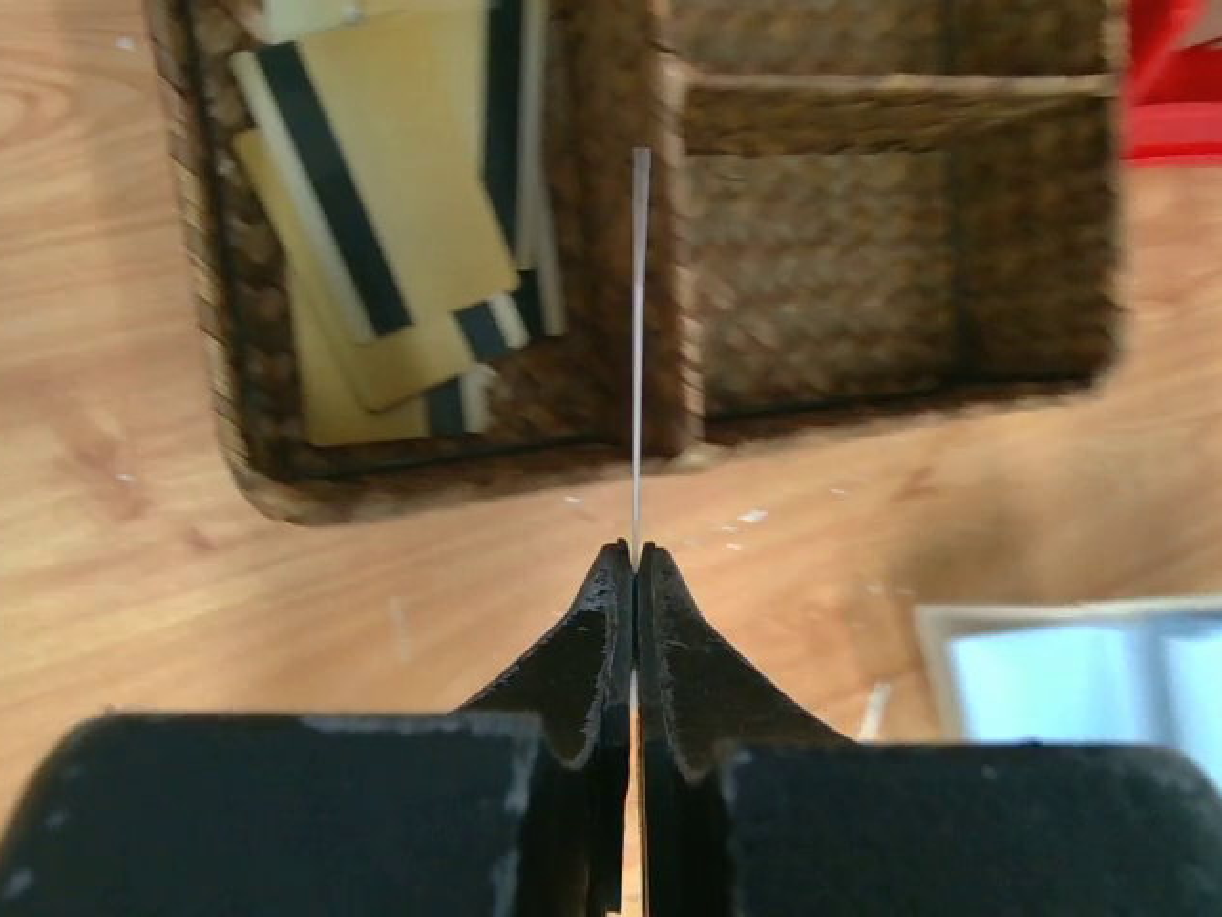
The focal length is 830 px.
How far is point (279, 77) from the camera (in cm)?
23.2
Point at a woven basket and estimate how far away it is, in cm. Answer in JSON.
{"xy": [875, 132], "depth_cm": 27.5}
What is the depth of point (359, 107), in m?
0.240
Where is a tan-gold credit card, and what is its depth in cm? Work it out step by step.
Pixel: (346, 90)
Edge pixels: (292, 201), (470, 138)
Size in the image = √((470 - 292)² + (201 - 138)²) = 189 px
Actual size ≈ 5.6 cm
Distance from the camera = focal length × actual size / size in the image = 830 × 5.6 / 189 = 24.6 cm
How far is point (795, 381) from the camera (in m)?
0.308
